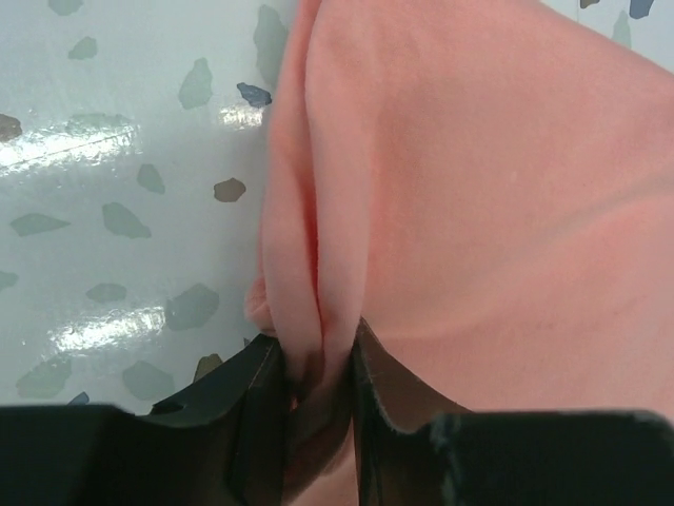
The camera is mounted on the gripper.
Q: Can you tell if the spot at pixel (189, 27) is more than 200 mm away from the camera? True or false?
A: False.
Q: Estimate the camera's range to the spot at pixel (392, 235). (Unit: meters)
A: Around 0.144 m.
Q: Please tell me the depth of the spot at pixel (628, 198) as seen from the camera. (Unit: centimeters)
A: Around 16.3 cm.
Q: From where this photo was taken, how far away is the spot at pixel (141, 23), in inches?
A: Around 4.7 in.
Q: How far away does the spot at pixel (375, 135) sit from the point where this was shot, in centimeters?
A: Around 13.6 cm.
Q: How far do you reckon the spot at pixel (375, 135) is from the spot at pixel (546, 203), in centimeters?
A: Around 7.2 cm.
